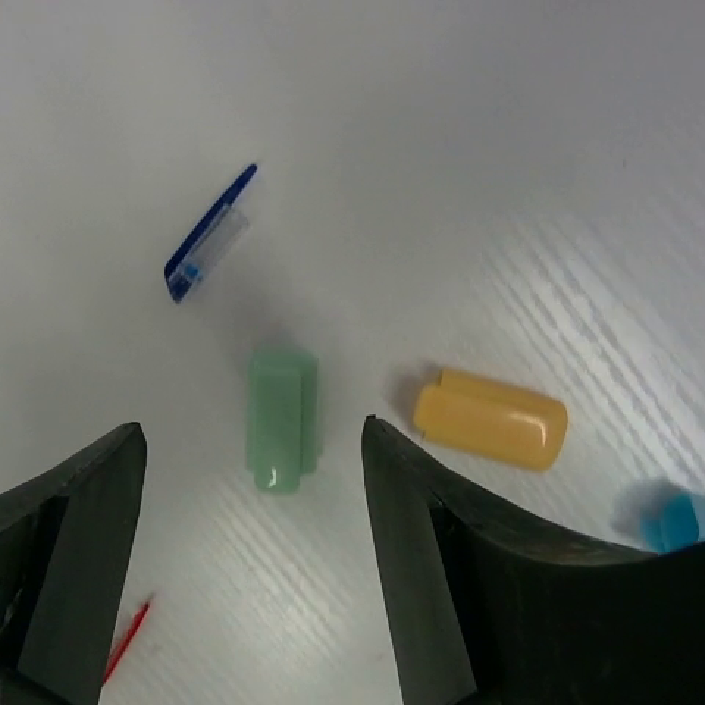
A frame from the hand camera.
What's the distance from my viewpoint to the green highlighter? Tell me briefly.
Close to 17.8 centimeters.
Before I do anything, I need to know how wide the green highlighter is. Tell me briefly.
Probably around 2.3 centimeters.
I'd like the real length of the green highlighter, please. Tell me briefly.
Around 4.6 centimeters, longest side.
